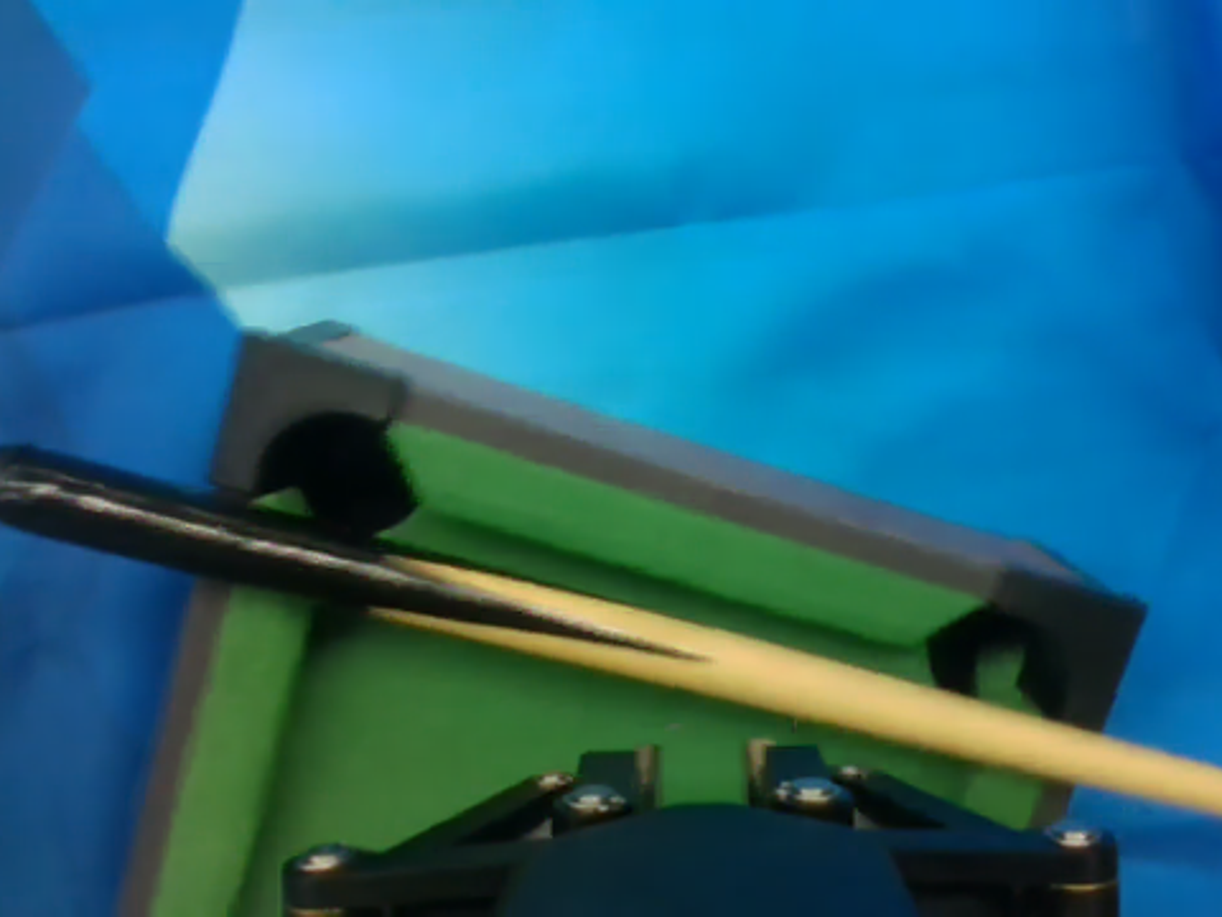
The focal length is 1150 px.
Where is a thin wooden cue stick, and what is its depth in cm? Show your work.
Pixel: (742, 671)
Endpoints: (855, 731), (870, 669)
Size in the image = sqrt((870 - 855)^2 + (731 - 669)^2) = 64 px
Real size: about 1.6 cm
Distance = focal length * real size / size in the image = 1150 * 1.6 / 64 = 28.8 cm
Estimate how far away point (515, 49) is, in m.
0.333
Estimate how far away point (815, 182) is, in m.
0.346
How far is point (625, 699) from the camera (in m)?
0.308
